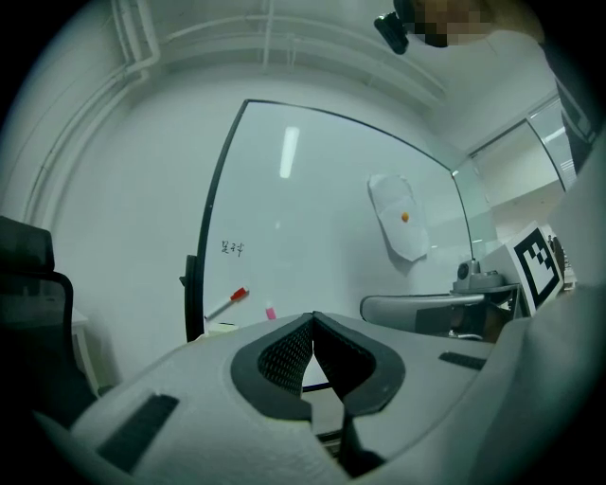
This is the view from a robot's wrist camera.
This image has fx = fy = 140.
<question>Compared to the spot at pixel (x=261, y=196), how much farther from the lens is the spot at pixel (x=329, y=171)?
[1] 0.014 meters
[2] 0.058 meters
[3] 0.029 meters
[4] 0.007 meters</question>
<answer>2</answer>
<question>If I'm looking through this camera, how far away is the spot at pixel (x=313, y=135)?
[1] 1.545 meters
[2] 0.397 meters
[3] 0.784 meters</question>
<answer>2</answer>
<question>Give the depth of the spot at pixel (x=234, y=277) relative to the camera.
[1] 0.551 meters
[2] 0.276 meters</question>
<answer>2</answer>
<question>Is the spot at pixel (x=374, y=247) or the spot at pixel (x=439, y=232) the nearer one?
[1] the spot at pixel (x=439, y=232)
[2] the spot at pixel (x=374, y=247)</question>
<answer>2</answer>
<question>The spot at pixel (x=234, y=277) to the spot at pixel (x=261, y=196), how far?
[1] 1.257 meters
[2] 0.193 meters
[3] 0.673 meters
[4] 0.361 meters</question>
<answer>2</answer>
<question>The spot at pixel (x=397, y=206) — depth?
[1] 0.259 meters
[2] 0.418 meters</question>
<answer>2</answer>
